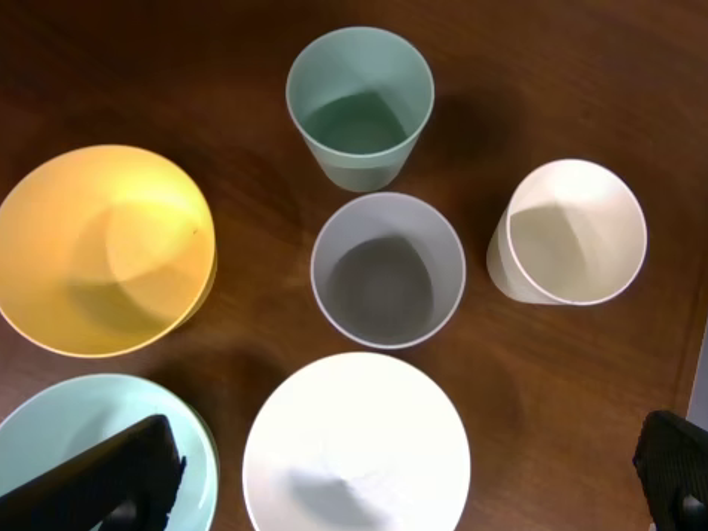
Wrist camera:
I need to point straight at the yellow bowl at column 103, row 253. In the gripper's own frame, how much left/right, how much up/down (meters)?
left 0.196 m; down 0.053 m

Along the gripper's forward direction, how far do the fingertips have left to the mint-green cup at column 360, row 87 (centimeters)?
roughly 25.1 cm

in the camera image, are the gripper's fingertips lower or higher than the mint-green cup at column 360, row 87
lower

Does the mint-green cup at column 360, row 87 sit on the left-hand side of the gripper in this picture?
yes

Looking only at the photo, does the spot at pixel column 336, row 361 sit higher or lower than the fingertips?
higher

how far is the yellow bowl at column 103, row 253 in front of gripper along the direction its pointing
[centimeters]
roughly 20.6 cm

